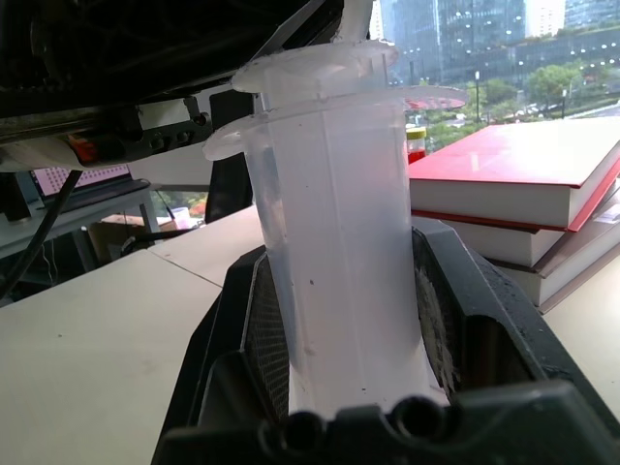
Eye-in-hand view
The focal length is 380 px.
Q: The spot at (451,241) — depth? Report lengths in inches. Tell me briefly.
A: The distance between the lens and the spot at (451,241) is 3.1 in.
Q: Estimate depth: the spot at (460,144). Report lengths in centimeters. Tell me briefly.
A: Looking through the camera, the spot at (460,144) is about 42.8 cm away.
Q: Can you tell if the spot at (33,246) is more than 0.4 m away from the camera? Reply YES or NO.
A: NO
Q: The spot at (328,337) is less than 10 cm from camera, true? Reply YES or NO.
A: YES
